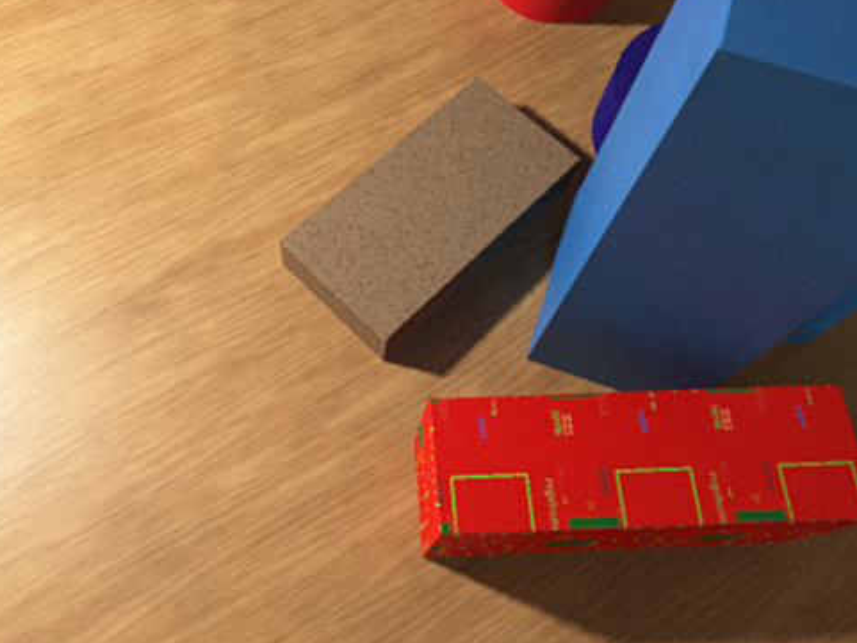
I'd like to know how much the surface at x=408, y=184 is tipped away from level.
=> 0°.
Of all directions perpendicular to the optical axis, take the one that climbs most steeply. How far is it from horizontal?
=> 22°.
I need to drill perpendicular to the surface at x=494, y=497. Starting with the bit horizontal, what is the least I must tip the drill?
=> 90°.
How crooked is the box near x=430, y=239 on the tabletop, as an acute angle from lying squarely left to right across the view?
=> 46°.
